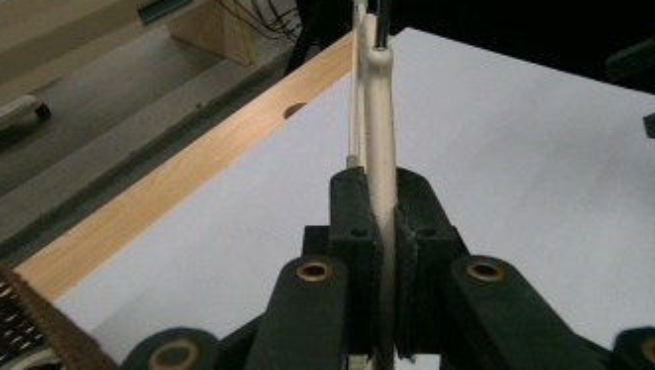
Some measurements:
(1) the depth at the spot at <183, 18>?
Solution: 1.914 metres.
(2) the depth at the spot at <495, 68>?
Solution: 0.598 metres.
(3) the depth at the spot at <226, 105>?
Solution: 1.641 metres.
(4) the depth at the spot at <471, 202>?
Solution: 0.441 metres.
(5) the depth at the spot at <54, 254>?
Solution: 0.477 metres.
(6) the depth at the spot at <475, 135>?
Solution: 0.509 metres.
